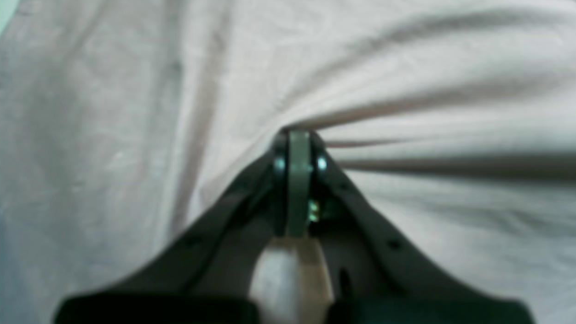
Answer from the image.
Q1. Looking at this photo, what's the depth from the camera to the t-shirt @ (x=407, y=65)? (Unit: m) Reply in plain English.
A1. Relative to the camera, the t-shirt @ (x=407, y=65) sits at a depth of 0.116 m.

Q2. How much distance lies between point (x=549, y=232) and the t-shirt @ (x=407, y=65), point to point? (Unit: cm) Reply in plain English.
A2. Measured in 3D, the distance from point (x=549, y=232) to the t-shirt @ (x=407, y=65) is 10.2 cm.

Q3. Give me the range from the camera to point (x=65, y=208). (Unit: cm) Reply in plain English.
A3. Seen from the camera, point (x=65, y=208) lies at a depth of 12.1 cm.

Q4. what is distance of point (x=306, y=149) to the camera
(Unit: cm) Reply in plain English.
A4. The estimated depth of point (x=306, y=149) from the camera is 10.0 cm.

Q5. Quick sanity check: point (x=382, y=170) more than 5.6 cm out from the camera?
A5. Yes

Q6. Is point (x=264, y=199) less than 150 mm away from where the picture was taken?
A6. Yes

